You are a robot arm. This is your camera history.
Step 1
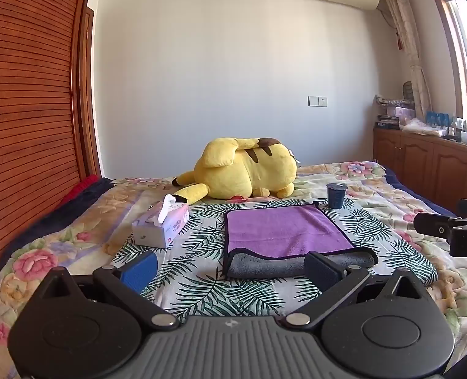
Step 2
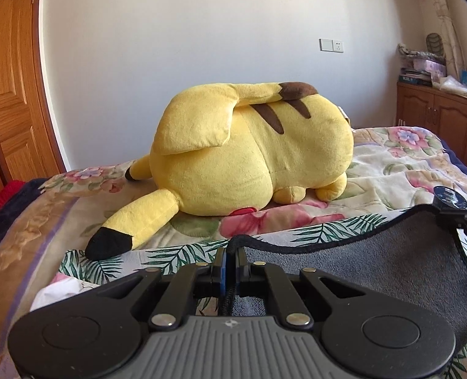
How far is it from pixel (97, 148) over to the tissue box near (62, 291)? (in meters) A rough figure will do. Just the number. 1.5
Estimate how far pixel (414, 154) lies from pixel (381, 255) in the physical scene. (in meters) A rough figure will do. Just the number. 0.6
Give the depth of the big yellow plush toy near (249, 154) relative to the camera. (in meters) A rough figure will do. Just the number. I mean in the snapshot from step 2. 0.4
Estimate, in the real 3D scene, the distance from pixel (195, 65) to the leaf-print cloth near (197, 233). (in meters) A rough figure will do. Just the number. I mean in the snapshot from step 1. 1.5
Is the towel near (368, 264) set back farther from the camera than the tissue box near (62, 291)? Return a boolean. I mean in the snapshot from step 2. True
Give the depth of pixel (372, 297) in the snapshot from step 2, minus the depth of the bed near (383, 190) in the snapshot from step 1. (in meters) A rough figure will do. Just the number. -0.8
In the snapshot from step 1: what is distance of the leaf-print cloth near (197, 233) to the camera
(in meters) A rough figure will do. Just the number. 0.5
